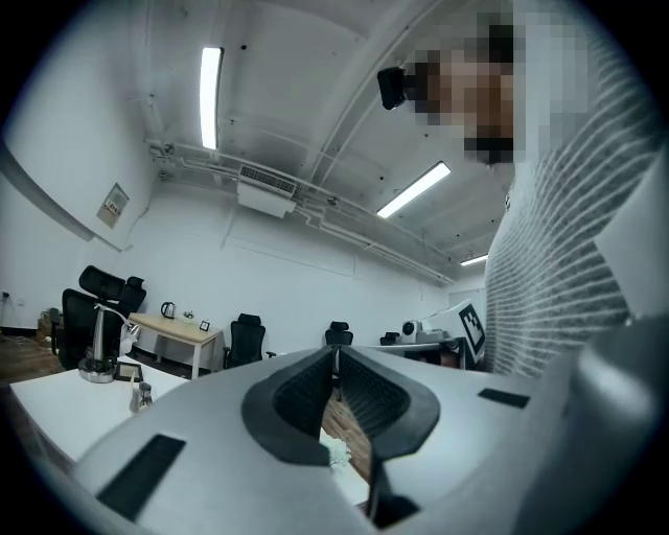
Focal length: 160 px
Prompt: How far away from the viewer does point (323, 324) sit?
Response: 276.6 cm

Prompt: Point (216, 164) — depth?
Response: 192.8 cm

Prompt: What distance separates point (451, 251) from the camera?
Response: 425.2 cm

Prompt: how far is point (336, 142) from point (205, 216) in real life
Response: 248.3 cm

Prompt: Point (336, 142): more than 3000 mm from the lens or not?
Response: Nope

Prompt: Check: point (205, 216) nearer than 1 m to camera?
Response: Nope

